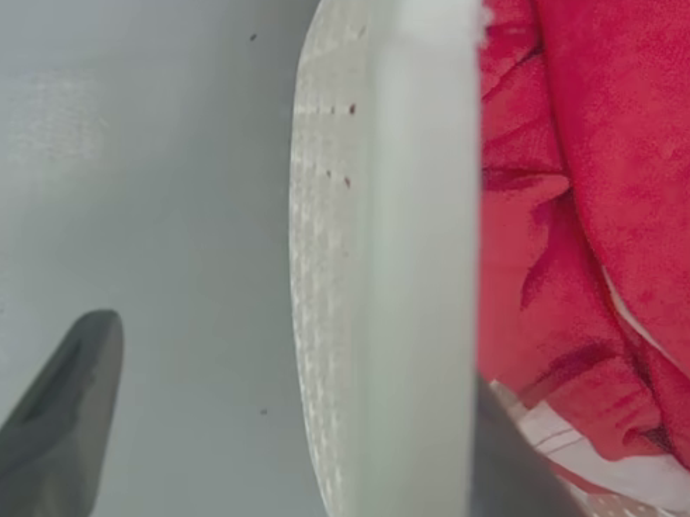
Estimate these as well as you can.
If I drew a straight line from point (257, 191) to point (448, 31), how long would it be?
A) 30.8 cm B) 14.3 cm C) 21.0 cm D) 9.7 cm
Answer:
B)
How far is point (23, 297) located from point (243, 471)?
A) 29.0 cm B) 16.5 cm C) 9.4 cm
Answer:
C)
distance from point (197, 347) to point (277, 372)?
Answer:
2.8 cm
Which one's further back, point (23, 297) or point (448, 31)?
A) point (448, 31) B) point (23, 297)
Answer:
B)
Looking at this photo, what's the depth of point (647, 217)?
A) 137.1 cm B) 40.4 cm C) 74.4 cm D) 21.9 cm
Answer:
D)
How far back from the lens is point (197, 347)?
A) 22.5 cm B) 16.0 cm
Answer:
A)
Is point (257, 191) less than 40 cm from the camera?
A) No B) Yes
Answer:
B)
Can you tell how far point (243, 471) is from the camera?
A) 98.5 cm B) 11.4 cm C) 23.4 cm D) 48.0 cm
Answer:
C)
